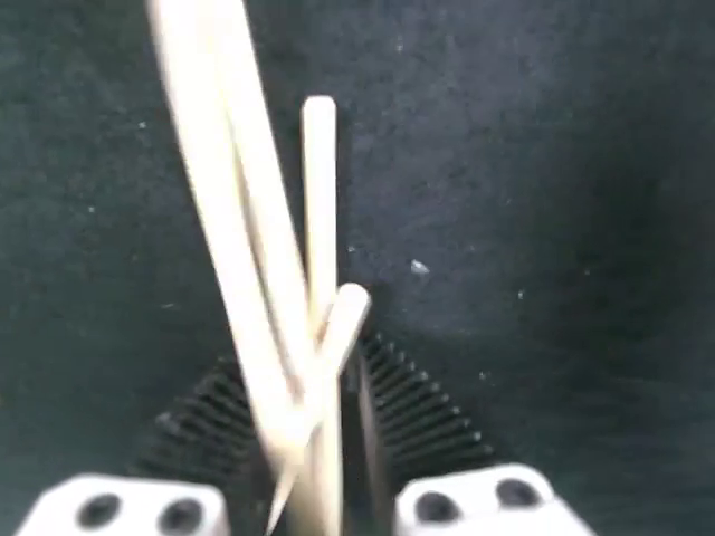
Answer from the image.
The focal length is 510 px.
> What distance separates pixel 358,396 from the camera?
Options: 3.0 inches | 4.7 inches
4.7 inches
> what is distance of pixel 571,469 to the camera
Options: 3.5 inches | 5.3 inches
5.3 inches
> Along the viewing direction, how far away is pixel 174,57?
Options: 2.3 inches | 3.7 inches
3.7 inches
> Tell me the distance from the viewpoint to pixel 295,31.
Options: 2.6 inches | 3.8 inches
3.8 inches
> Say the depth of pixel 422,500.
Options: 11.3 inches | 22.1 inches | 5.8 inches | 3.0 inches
3.0 inches
